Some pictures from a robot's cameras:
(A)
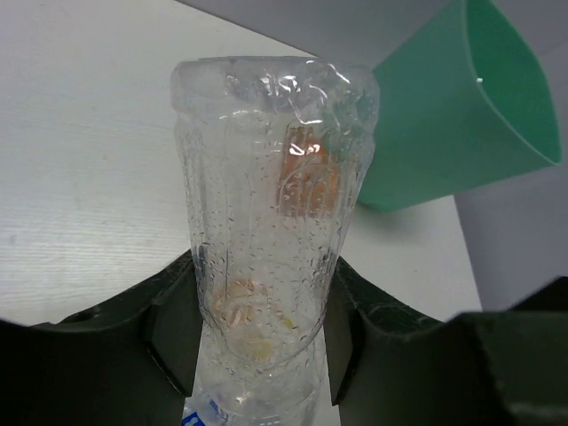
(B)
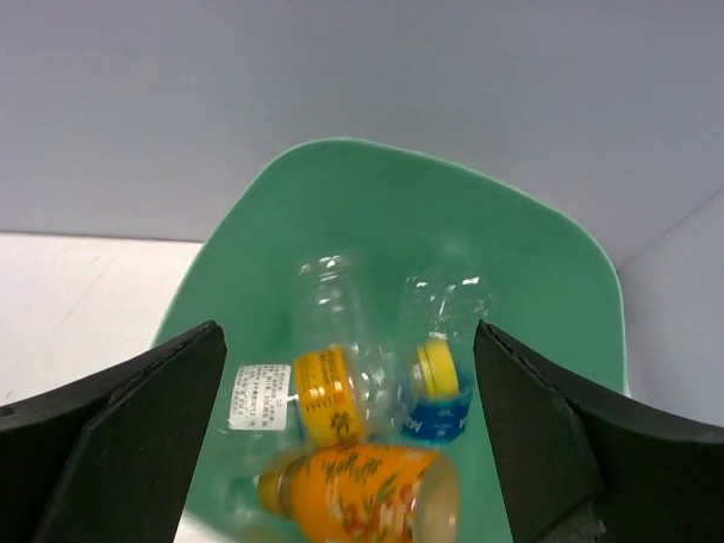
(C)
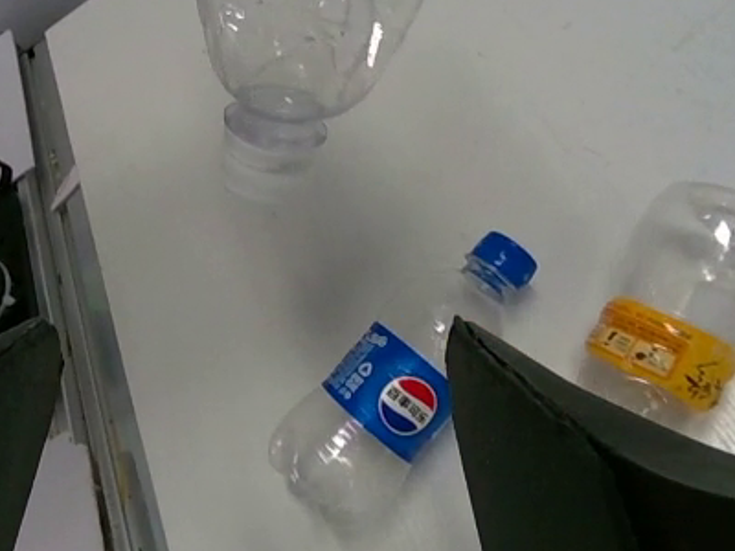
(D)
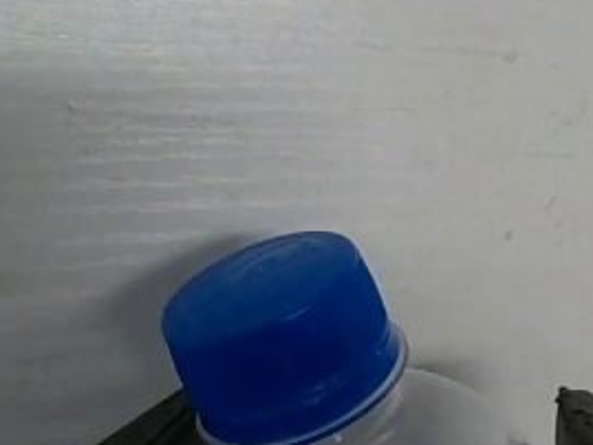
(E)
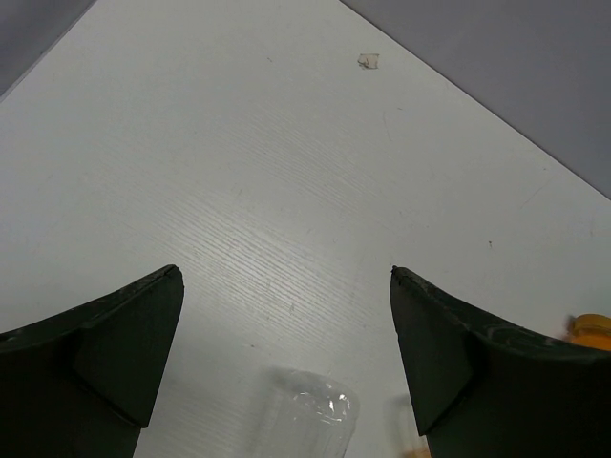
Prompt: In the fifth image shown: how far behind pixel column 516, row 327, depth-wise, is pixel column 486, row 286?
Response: around 35.1 cm

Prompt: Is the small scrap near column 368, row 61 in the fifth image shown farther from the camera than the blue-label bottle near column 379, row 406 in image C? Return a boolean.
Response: true

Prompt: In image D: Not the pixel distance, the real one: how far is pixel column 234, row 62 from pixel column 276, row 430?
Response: around 6.0 cm

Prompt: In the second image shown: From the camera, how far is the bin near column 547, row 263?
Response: around 28.0 cm

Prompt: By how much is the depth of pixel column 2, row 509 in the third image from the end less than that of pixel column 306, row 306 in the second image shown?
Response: 23.0 cm

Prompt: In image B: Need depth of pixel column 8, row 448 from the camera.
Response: around 6.2 cm

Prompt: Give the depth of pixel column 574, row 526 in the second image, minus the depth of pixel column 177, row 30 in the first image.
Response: -40.1 cm

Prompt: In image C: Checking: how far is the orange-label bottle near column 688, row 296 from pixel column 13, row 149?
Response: around 52.1 cm

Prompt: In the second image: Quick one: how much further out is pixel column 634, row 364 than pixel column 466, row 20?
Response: around 24.2 cm

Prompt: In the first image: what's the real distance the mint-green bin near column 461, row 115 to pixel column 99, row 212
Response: around 39.8 cm

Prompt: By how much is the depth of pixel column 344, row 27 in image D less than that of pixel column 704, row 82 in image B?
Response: 19.0 cm

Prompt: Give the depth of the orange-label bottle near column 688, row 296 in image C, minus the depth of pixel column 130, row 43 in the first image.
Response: -10.2 cm

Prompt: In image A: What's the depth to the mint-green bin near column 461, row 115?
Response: around 37.3 cm

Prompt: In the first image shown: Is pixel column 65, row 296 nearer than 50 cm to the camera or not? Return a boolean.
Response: true

